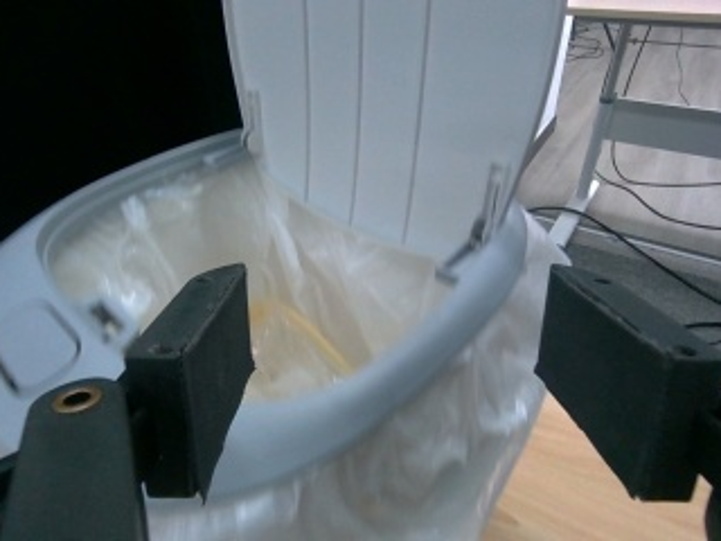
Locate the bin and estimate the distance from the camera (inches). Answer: (327, 429), 5.0 inches
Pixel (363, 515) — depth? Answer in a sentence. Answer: The depth of pixel (363, 515) is 5.8 inches.
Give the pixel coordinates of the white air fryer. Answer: The camera can't see the white air fryer from here.
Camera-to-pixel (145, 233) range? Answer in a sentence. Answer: In camera coordinates, pixel (145, 233) has a depth of 9.8 inches.
